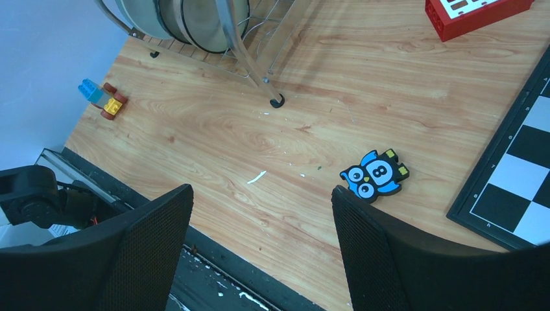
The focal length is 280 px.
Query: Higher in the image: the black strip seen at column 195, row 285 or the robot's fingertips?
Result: the robot's fingertips
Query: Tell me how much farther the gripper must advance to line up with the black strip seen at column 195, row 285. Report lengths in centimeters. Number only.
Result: 3.1
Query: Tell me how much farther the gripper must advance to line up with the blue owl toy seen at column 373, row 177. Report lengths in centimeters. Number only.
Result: 10.9
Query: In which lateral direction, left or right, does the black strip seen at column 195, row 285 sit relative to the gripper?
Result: left
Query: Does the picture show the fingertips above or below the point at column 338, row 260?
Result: above
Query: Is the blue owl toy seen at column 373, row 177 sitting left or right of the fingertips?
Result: right
